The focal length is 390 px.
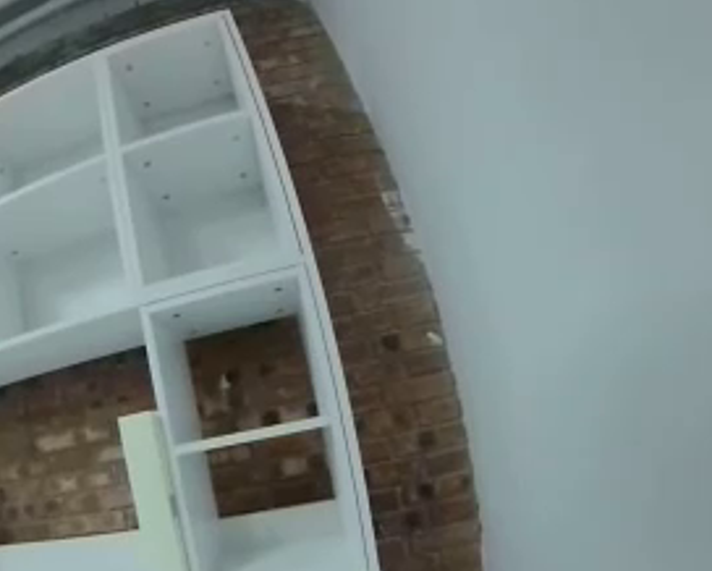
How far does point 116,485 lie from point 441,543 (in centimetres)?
80.1

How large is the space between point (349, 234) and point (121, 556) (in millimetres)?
937

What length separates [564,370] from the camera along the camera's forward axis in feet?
1.962

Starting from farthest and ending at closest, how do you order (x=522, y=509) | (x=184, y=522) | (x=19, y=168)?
(x=19, y=168) > (x=522, y=509) > (x=184, y=522)

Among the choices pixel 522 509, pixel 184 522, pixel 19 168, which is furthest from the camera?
pixel 19 168

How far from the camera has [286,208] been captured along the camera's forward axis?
0.691 metres

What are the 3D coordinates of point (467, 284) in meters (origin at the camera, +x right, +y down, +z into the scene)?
(0.225, -0.007, 0.857)

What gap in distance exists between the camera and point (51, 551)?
0.569 metres

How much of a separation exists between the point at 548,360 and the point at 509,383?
0.432 ft

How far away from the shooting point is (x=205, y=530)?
22.20 inches

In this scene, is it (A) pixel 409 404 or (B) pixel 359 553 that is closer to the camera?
(B) pixel 359 553

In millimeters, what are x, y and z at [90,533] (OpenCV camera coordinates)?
(-620, 575, 670)

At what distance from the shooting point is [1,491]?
2.141 feet

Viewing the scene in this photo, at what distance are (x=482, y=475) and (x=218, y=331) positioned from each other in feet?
2.193

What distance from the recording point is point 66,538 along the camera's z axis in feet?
2.141

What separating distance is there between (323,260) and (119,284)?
19.25 inches

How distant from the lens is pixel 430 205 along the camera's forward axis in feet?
3.120

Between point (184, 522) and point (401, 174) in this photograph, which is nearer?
point (184, 522)

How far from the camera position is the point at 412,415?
906mm

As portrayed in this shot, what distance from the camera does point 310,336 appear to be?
2.339 ft

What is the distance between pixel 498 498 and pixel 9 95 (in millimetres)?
1415

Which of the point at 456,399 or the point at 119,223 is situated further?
the point at 456,399

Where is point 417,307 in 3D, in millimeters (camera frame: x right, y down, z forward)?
(146, 50, 993)
